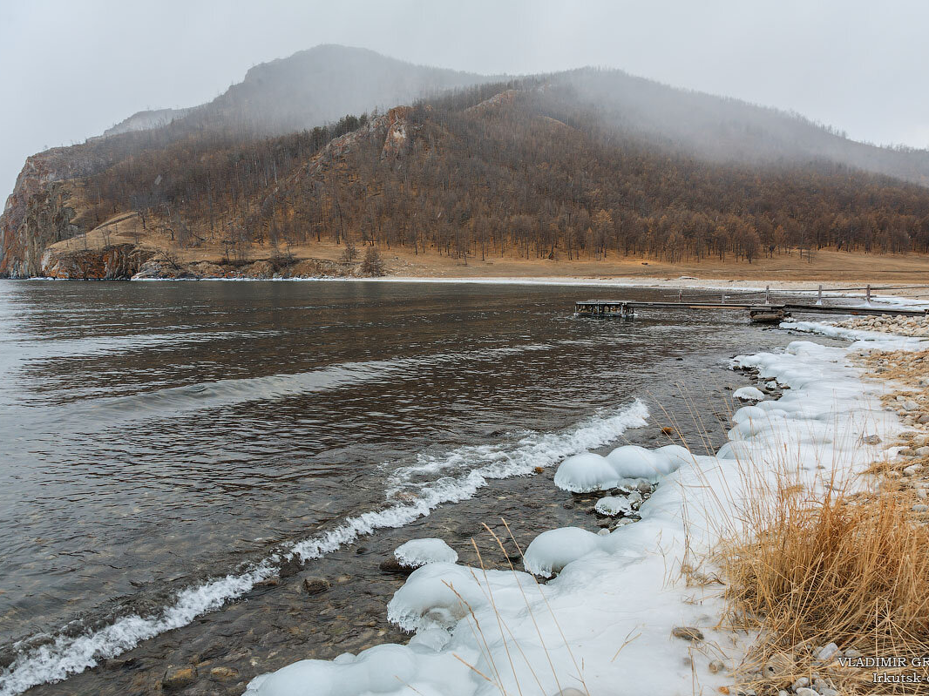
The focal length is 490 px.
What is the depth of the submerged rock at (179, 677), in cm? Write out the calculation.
Opposite edges: (162, 679), (196, 676)
True span ≈ 27.7 cm
Span in the image = √((196 - 162)² + (679 - 676)²) = 34 px
Distance = focal length · true span / span in the image = 490 · 27.7 / 34 = 399.2 cm
